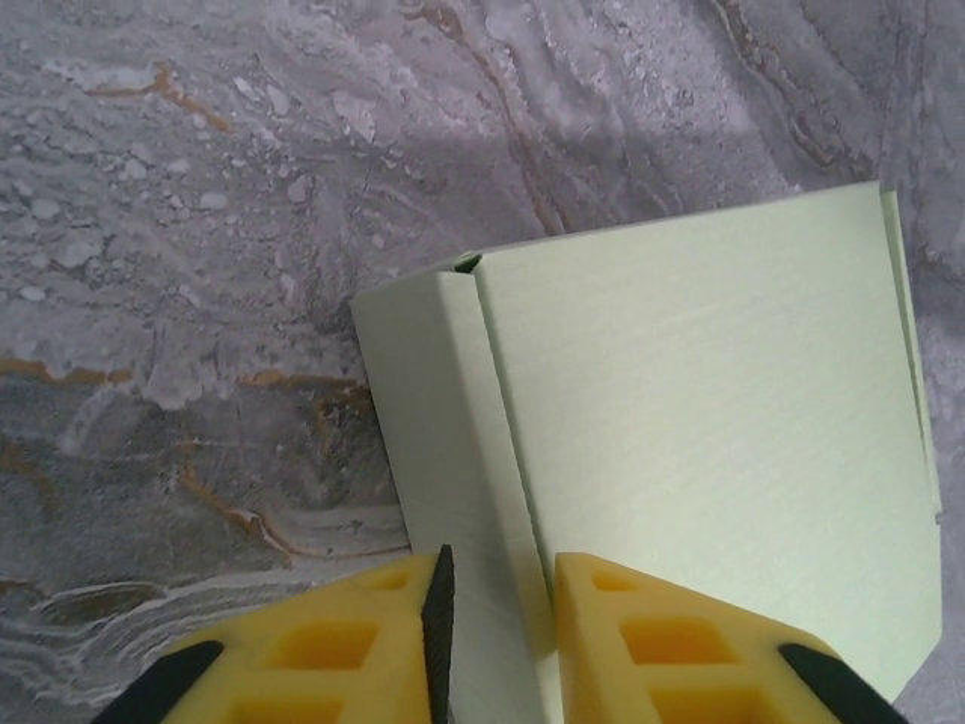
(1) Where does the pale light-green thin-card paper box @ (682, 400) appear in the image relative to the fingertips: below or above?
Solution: above
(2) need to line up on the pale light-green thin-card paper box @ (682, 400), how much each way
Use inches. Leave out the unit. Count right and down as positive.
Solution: [1.4, -0.7]
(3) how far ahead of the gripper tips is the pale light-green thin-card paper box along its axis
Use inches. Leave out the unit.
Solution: 1.1
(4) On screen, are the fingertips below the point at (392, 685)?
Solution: no
